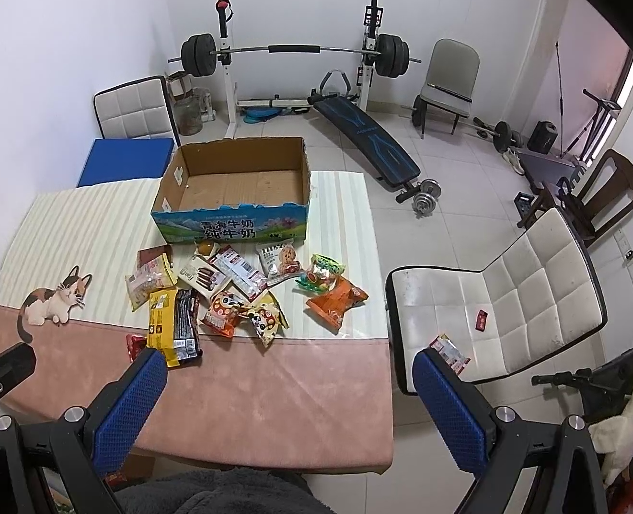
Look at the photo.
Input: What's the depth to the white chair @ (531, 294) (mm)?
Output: 753 mm
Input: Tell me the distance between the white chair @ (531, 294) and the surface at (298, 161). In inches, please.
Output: 32.4 in
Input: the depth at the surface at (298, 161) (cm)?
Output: 76.4 cm
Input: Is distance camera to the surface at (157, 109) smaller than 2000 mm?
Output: Yes
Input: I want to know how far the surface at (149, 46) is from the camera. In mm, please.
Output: 1366 mm
